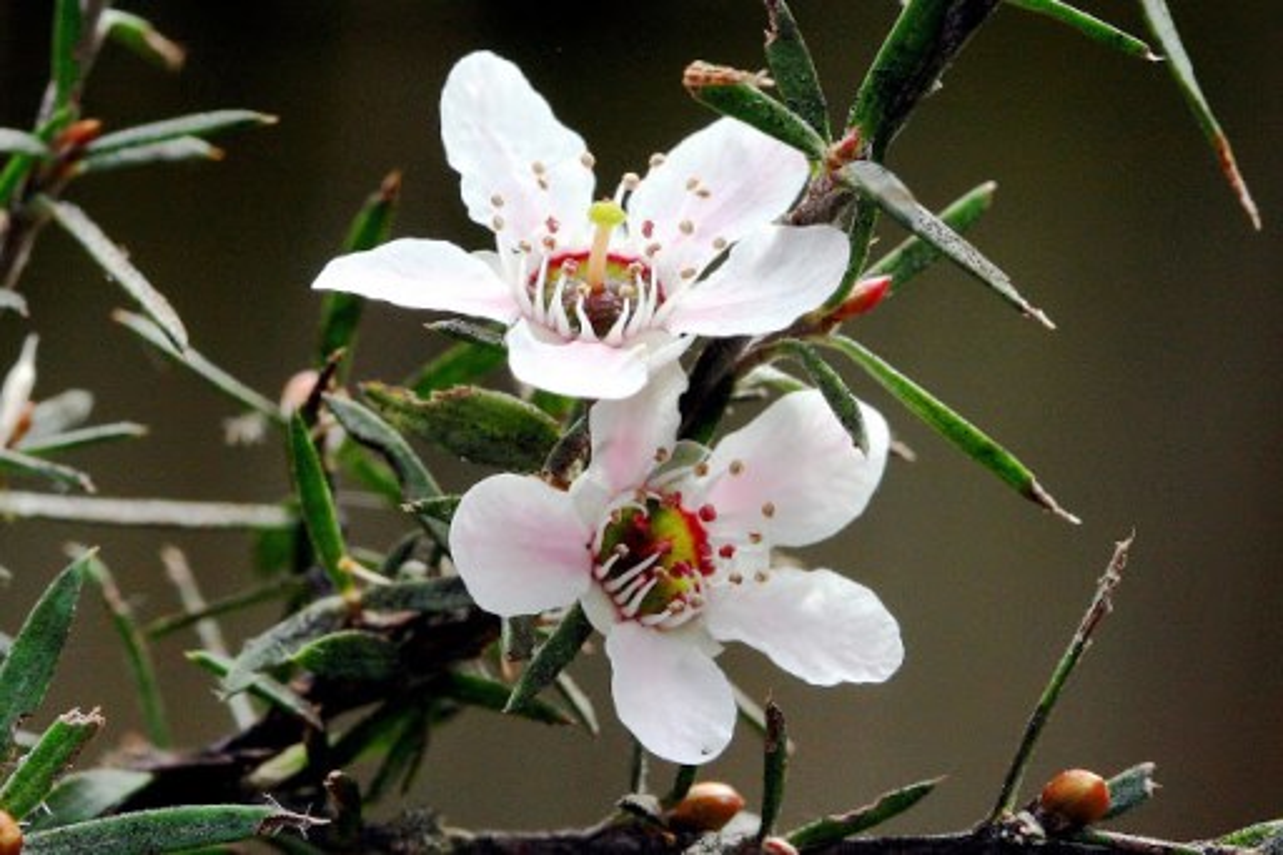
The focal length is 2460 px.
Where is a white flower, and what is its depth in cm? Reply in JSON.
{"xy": [605, 249], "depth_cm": 6.6}
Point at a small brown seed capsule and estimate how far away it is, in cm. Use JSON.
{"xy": [707, 808], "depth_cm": 6.7}
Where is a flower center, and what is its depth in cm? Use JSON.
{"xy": [655, 560], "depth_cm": 6.5}
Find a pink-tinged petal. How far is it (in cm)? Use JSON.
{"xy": [422, 279], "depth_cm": 6.3}
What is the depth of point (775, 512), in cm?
6.6
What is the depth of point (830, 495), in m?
0.066
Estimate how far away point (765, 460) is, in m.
0.066
